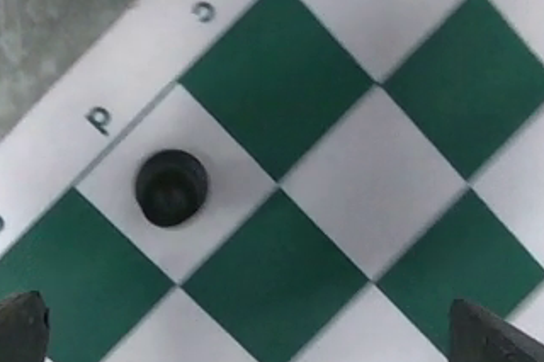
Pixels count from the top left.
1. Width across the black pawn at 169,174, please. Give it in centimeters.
1.8 cm
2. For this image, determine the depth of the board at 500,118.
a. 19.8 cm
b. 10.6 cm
a.
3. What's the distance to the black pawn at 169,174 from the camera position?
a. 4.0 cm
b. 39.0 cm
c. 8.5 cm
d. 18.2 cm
d.
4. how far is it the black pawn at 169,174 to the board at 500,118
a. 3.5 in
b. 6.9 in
a.
